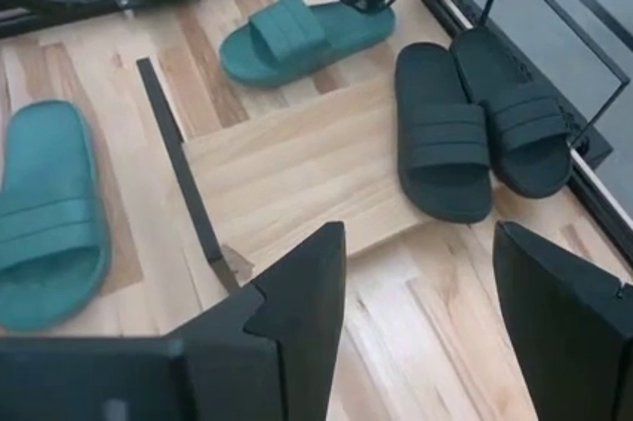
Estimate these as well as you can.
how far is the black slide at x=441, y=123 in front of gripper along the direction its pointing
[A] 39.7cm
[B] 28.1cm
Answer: [A] 39.7cm
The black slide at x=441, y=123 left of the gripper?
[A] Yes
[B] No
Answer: [B] No
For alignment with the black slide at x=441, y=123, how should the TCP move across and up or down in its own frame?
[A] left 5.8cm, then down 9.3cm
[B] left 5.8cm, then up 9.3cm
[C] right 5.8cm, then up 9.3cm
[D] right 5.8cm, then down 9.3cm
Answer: [D] right 5.8cm, then down 9.3cm
